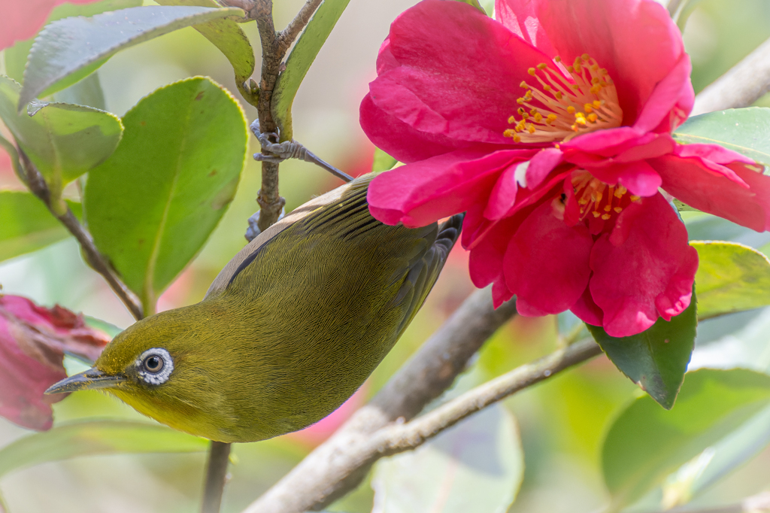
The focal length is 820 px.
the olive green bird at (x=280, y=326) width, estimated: 4.0 cm
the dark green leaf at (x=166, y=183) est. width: 2.7 cm
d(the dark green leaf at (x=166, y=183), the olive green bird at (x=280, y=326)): 4.0 cm
